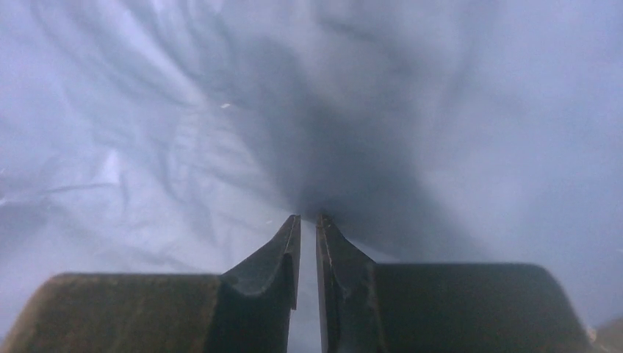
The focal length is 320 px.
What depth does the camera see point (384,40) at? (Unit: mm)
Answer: 104 mm
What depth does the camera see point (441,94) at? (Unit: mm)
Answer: 109 mm
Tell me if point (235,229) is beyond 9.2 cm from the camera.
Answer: Yep
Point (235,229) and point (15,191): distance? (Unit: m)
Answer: 0.171 m
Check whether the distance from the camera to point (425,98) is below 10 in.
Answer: Yep
